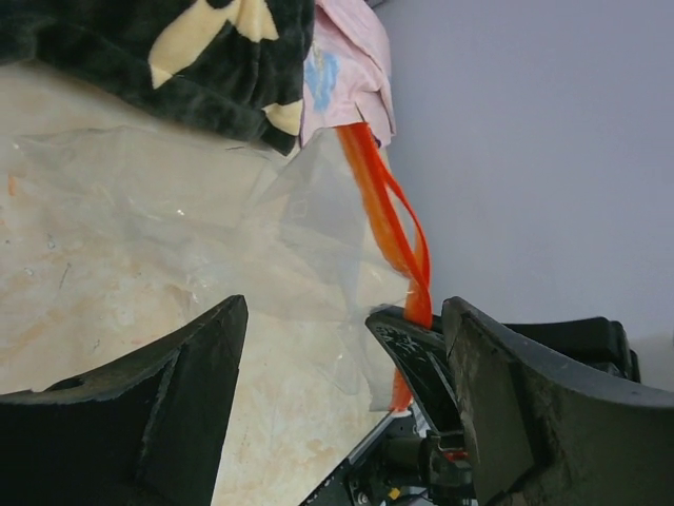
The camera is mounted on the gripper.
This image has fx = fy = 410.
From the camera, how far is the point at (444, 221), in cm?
79.9 cm
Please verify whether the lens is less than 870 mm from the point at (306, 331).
yes
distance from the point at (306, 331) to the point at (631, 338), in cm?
53.7 cm
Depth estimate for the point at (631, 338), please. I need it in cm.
65.9 cm
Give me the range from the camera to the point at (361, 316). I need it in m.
0.232 m
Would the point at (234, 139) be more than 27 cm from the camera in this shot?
yes
